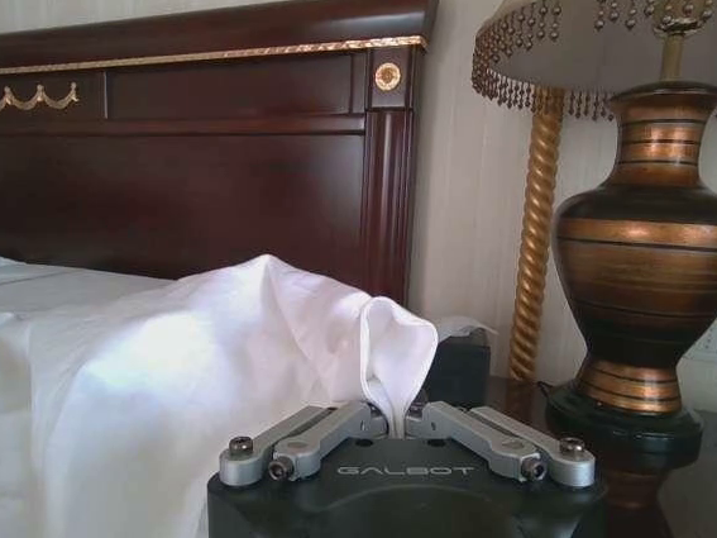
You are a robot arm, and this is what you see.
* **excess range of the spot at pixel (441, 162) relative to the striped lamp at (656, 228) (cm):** 45
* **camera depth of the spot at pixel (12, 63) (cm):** 107
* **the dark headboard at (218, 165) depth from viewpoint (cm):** 95
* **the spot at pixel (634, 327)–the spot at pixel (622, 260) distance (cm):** 8
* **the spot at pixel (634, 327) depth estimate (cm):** 52
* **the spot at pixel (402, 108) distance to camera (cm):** 79
